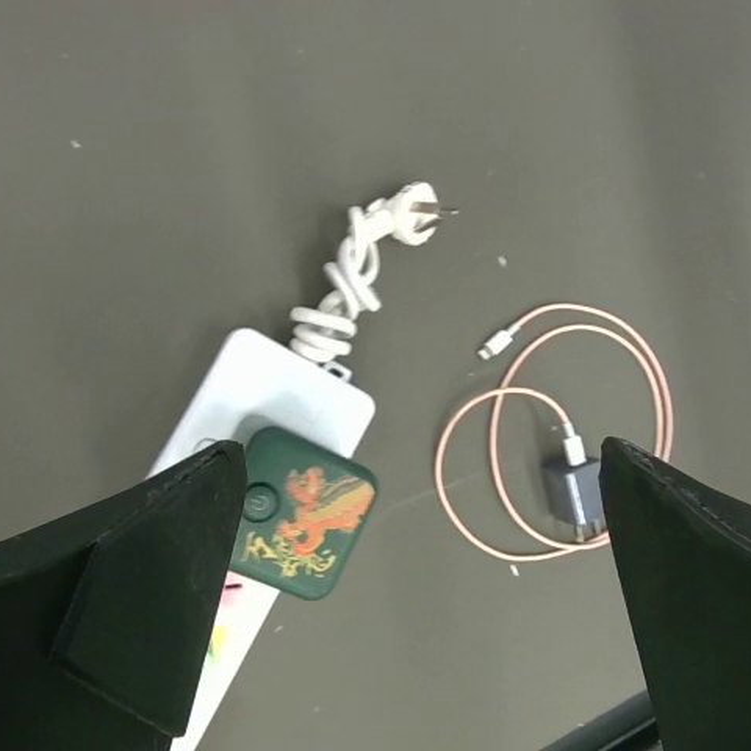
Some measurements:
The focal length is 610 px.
After a 90-degree clockwise rotation of the image, is the grey charger positioned above or below the dark green dragon block located at 307,507? Answer: below
From the wrist camera's view, on which side of the gripper, left or right, could another object sit without sharing the grey charger's side? Answer: left
From the camera's view, to sweep the dark green dragon block located at 307,507 away from the gripper, do you sweep to the right? Answer: no
If the camera may only move in a straight line, which of the dark green dragon block located at 307,507 or the grey charger is the shorter trip to bump? Answer: the dark green dragon block
